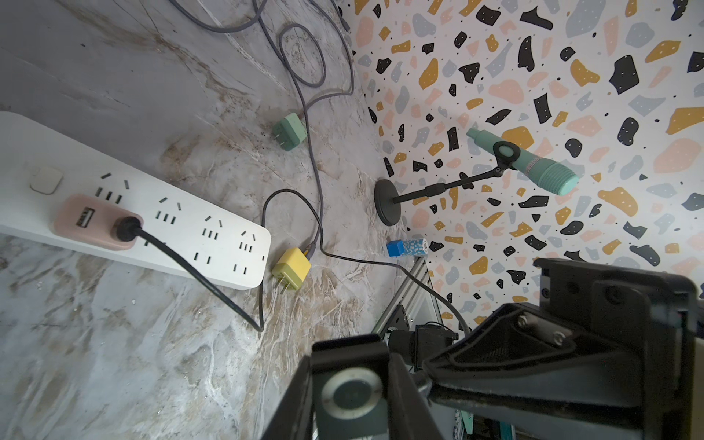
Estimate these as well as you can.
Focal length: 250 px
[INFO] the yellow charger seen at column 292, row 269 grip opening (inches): 1.8
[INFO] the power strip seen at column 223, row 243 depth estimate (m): 0.274
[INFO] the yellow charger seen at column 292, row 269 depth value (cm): 34.5
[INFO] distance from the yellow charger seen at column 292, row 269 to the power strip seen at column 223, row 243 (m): 0.100
